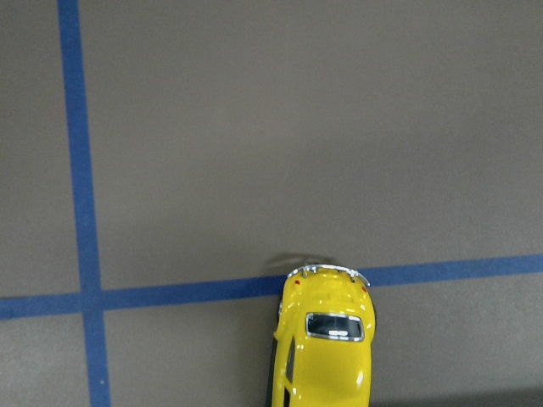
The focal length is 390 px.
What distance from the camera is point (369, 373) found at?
0.552 feet

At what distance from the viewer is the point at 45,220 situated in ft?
0.637

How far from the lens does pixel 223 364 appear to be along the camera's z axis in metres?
0.201

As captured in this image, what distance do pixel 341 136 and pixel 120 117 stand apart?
0.371 feet

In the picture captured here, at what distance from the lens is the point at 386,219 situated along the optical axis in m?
0.206

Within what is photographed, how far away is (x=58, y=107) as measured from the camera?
19.4 centimetres

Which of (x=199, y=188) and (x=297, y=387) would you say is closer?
(x=297, y=387)

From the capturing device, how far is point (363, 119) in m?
0.205

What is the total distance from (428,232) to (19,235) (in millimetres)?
208

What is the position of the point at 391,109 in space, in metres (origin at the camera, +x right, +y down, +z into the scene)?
(0.063, -0.048, 0.205)

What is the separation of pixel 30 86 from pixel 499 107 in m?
0.242

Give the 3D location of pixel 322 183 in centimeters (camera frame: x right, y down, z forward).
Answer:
(2.7, -1.0, 20.4)

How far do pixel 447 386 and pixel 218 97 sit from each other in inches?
7.67

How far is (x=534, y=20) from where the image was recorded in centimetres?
20.9

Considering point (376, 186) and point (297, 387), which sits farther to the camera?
point (376, 186)

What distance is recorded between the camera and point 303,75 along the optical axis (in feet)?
0.663

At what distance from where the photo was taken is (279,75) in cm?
20.1

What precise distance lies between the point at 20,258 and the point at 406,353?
203mm

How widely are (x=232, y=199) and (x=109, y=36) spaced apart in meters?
0.102

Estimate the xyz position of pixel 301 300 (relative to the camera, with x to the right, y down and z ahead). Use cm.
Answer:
(1.4, 4.5, 17.8)

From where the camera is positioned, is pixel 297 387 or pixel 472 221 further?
pixel 472 221
